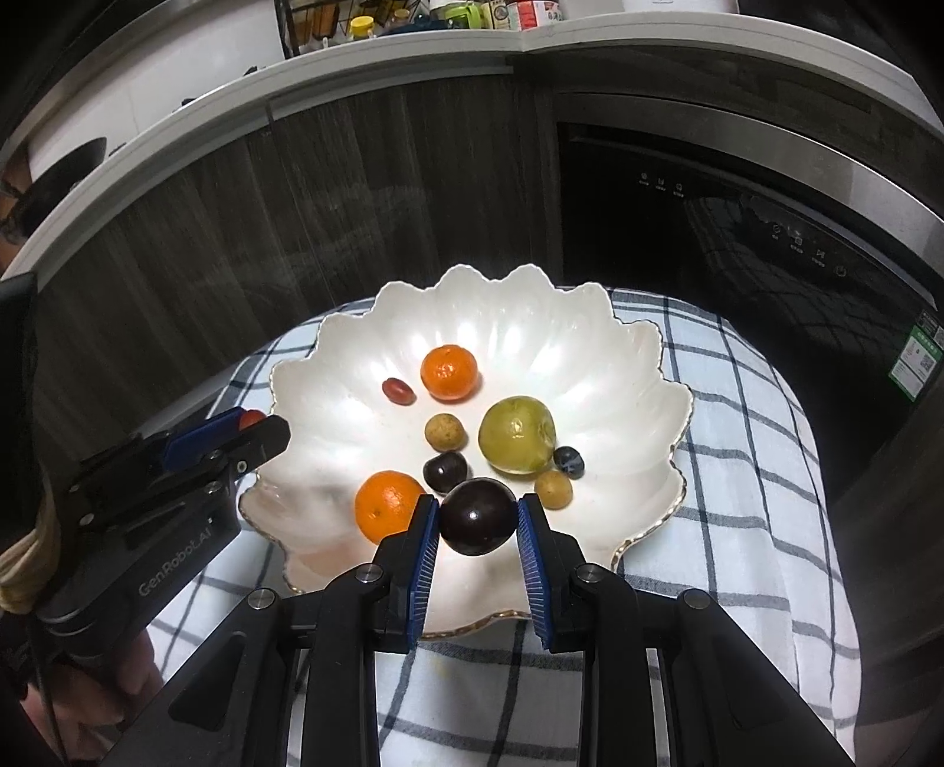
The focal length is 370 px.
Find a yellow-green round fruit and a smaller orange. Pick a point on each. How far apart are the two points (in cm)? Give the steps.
Yellow-green round fruit: pixel (516, 432), depth: about 20.7 cm
Smaller orange: pixel (450, 369), depth: about 26.7 cm
Difference across the image: about 6.0 cm
Depth difference = 26.7 - 20.7 = 6.0 cm
Straight-line distance = sqrt(difference across the image^2 + depth difference^2) = sqrt(6.0^2 + 6.0^2) = 8.5 cm
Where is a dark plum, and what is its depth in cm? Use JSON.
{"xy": [479, 510], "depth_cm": 11.2}
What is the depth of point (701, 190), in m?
0.305
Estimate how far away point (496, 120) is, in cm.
43.0
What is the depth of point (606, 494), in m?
0.203
